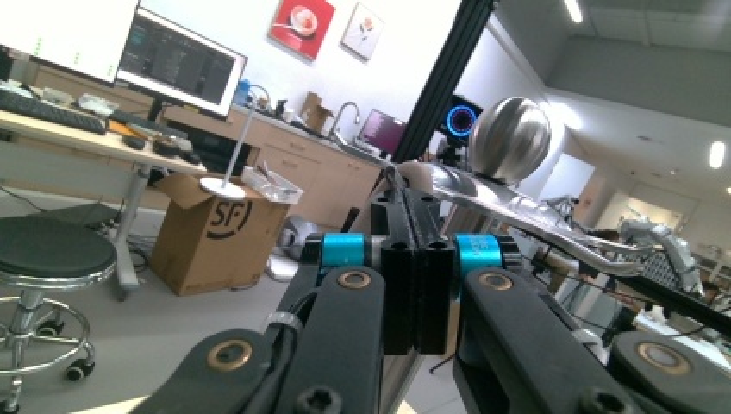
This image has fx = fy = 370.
Question: What's the distance from my viewpoint to pixel (x=574, y=102)? Round it. Write numbers in words.
Answer: five hundred fifty-seven centimetres

Question: What's the distance from my viewpoint to pixel (x=259, y=159)? Round it. Write numbers in words.
Answer: two hundred seventy-four centimetres

Question: What's the distance from my viewpoint to pixel (x=724, y=245)? Round it. Write numbers in words.
Answer: four hundred fifty-five centimetres

Question: What's the distance from my viewpoint to pixel (x=416, y=285)? Round it. Write numbers in words.
Answer: nine centimetres

Question: What's the distance from my viewpoint to pixel (x=695, y=85)? Round it. Write numbers in words.
Answer: four hundred sixty-six centimetres

Question: What's the distance from my viewpoint to pixel (x=418, y=42)? Round it. Write numbers in words.
Answer: three hundred seventy-eight centimetres

Question: For this image, determine the depth of pixel (x=324, y=97). Round it. Write numbers in words.
Answer: three hundred thirty-six centimetres

Question: distance from pixel (x=324, y=97) to pixel (x=724, y=245)? Round it. Write numbers in words.
Answer: five hundred fifteen centimetres

